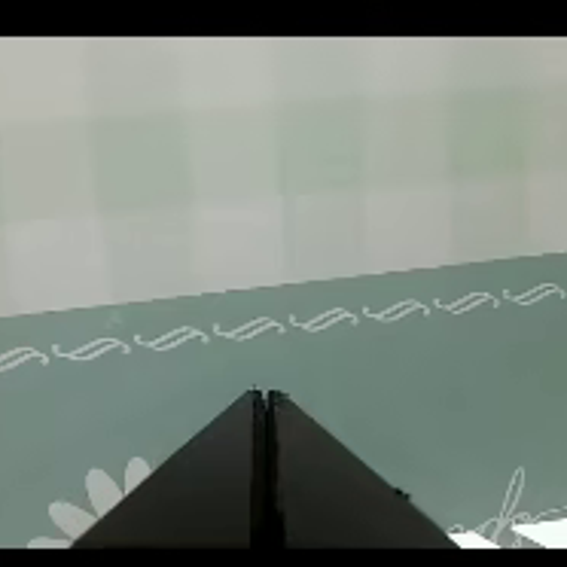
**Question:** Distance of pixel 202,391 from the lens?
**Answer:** Roughly 336 mm.

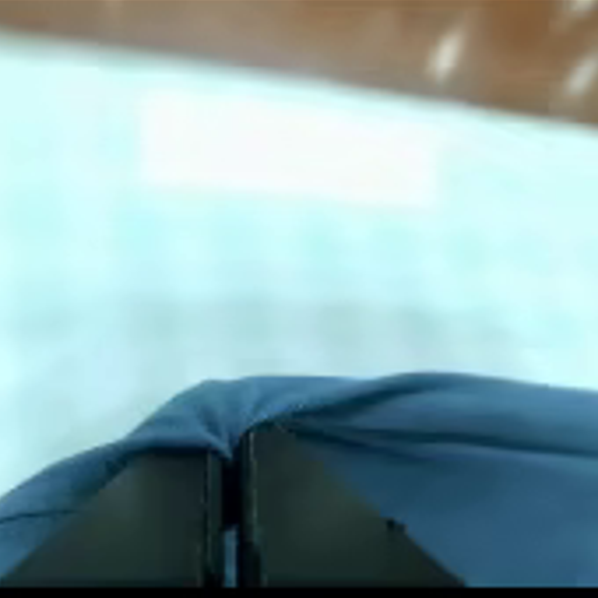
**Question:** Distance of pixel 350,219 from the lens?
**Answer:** Roughly 706 mm.

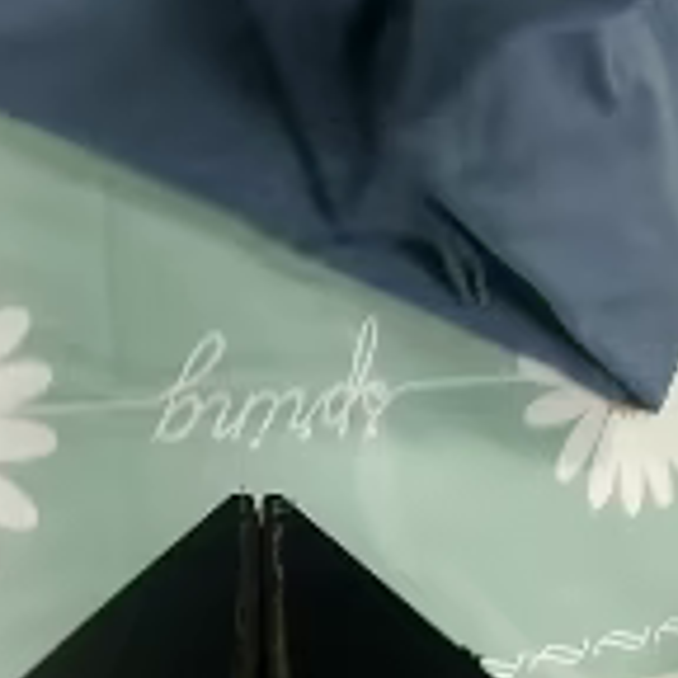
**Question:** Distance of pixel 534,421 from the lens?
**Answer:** Roughly 466 mm.

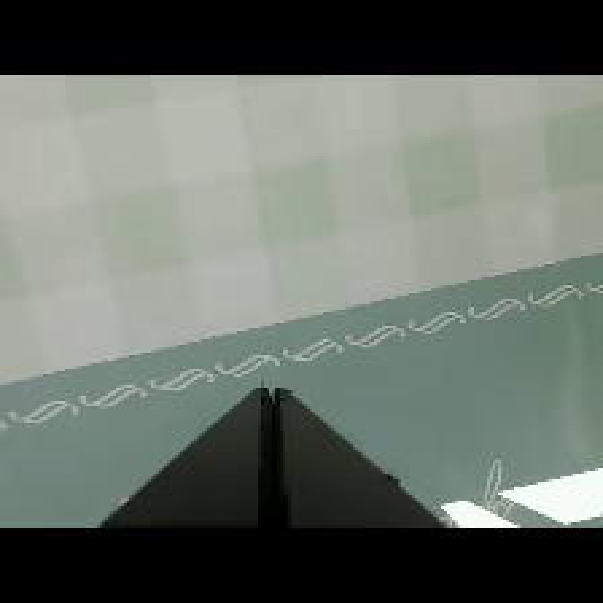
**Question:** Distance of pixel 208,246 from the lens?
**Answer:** Roughly 329 mm.

